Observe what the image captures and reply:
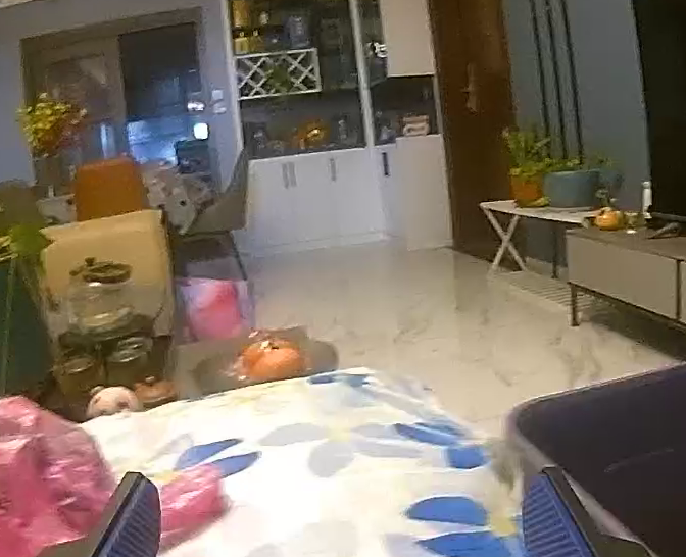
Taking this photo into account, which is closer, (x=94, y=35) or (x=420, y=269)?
(x=420, y=269)

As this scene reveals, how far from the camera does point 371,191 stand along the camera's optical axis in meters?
5.106

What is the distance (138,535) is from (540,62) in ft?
10.918

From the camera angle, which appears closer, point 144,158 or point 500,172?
point 500,172

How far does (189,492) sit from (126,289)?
88.3 centimetres

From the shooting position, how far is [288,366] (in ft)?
2.889

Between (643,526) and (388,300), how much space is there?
2.844m

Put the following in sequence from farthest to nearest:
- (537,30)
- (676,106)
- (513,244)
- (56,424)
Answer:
(513,244), (537,30), (676,106), (56,424)

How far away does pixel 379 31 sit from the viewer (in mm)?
4586

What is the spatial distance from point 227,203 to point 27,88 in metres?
2.511

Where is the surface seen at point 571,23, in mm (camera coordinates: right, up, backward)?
(1072, 1222, -2693)

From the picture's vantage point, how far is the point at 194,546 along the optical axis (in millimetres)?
279

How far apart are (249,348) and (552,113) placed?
2.570 metres

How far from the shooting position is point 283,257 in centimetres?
491.0

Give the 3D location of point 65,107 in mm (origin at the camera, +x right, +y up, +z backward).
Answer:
(-1682, 1071, -3514)

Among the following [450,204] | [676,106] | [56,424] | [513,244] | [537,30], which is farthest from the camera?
[450,204]

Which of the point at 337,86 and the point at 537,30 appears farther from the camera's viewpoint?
the point at 337,86

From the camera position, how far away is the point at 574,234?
7.515 feet

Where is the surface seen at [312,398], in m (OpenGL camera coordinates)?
(-0.022, -0.089, -0.465)

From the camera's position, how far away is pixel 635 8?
77.71 inches

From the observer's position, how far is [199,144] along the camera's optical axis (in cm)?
497.0

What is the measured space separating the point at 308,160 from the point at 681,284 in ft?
12.083

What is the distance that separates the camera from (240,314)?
2.315m
